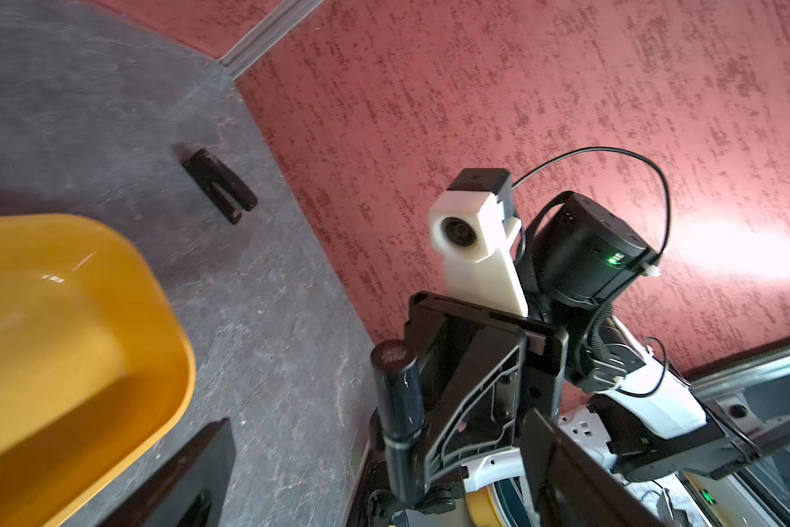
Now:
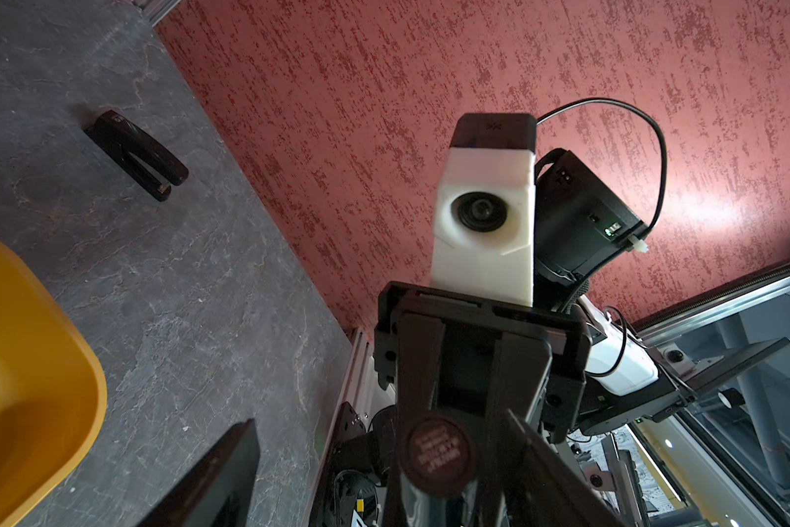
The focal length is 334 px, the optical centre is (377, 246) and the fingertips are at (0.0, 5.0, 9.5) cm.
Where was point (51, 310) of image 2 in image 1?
[162, 303]
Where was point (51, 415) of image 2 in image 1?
[151, 389]
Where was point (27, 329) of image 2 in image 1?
[143, 316]
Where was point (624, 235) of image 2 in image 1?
[634, 262]
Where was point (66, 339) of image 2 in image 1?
[170, 329]
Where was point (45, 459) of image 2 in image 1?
[143, 424]
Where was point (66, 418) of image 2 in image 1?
[162, 393]
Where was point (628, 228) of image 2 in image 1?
[634, 257]
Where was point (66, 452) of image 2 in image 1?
[160, 421]
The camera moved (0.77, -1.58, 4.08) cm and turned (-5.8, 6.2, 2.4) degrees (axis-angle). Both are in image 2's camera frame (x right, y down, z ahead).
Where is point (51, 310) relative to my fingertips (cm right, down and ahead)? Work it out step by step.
In image 1: (162, 303)
Lens distortion: small
Corrected for the turn = (162, 303) rotated by (5.8, -6.2, -2.4) degrees = (113, 282)
Shift in x = 113 - 51 = 62 px
Pixels from centre = 113 - 377 = -264 px
Depth = (focal length × move right - pixels from centre × move ahead) / shift = (334 × 0.77 - (-264) × 4.08) / 62 = (257.18 - (-1077.12)) / 62 = 1334.3 / 62 = 21.5 cm
Right of the camera ≈ -21.1 cm
Down from the camera ≈ 3.9 cm
Offset = (right, down, depth) - fingertips = (-21.1, 3.9, 21.5) - (0.0, 5.0, 9.5) = (-21.1, -1.1, 12.0) cm
Between the fingers? no
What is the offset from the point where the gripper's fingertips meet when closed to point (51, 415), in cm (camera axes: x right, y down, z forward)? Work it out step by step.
In image 1: (151, 389)
Lens distortion: small
Corrected for the turn = (151, 389) rotated by (5.8, -6.2, -2.4) degrees = (111, 371)
Shift in x = 111 - 51 = 60 px
Pixels from centre = 111 - 377 = -266 px
Depth = (focal length × move right - pixels from centre × move ahead) / shift = (334 × 0.77 - (-266) × 4.08) / 60 = (257.18 - (-1085.28)) / 60 = 1342.46 / 60 = 22.4 cm
Right of the camera ≈ -22.0 cm
Down from the camera ≈ 10.6 cm
Offset = (right, down, depth) - fingertips = (-22.0, 10.6, 22.4) - (0.0, 5.0, 9.5) = (-22.0, 5.6, 12.9) cm
Between the fingers? no
